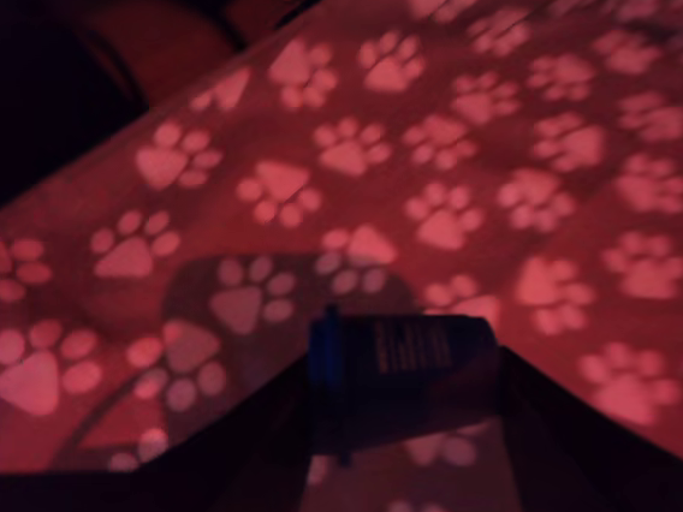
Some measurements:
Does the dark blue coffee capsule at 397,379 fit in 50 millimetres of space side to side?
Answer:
yes
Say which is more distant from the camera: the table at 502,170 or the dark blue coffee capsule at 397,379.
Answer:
Comparing how far the table at 502,170 and the dark blue coffee capsule at 397,379 are from the camera, the farther is the table.
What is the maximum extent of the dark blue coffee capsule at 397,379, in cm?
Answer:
Measured end to end, the dark blue coffee capsule at 397,379 is approximately 4 centimetres.
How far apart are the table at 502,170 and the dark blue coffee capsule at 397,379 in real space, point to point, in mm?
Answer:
Measured in 3D, the distance from the table at 502,170 to the dark blue coffee capsule at 397,379 is 161 millimetres.
